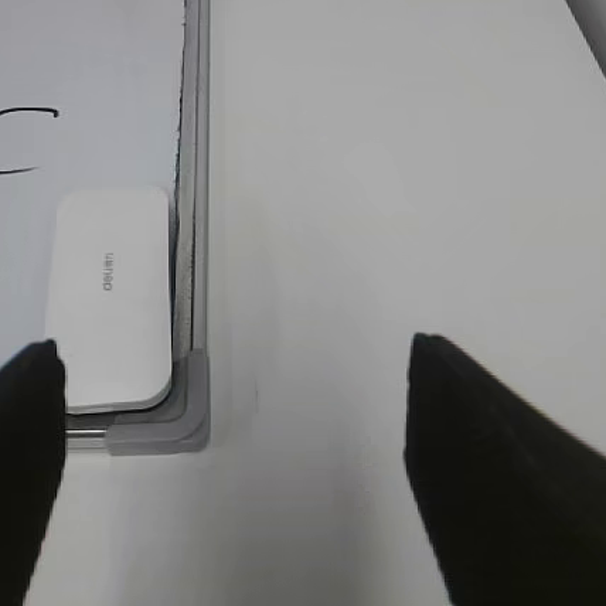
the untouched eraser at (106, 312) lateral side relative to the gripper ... Left.
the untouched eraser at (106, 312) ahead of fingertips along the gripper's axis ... 204mm.
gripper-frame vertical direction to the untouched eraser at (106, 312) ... Down.
